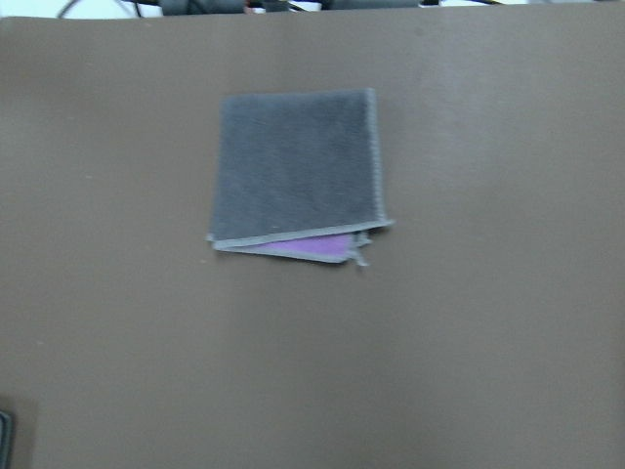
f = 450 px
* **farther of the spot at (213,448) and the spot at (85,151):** spot at (85,151)
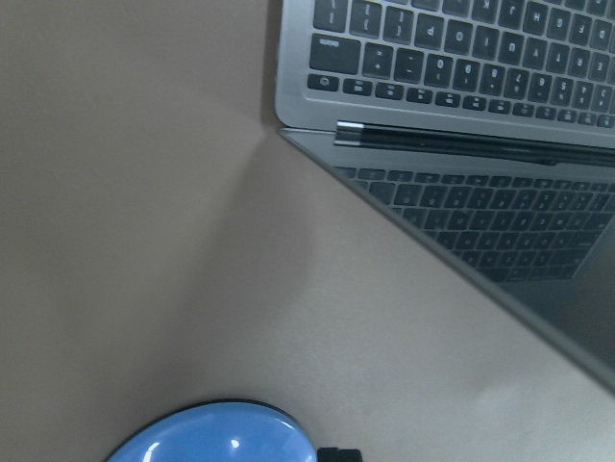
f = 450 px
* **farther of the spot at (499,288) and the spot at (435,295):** spot at (435,295)
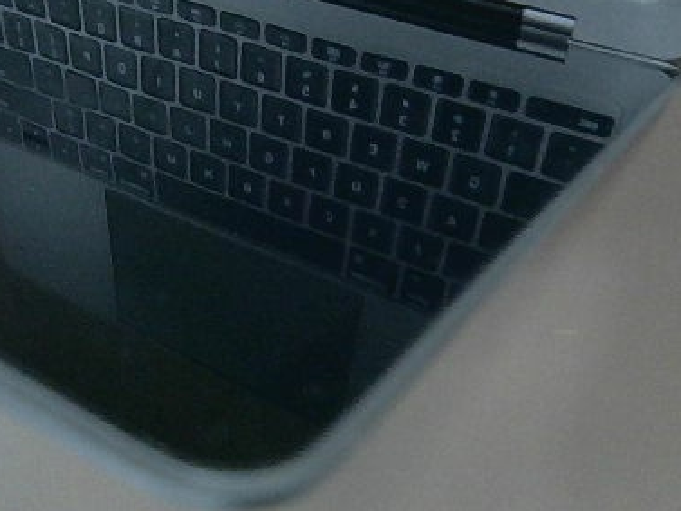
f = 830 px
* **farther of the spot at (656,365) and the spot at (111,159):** spot at (656,365)
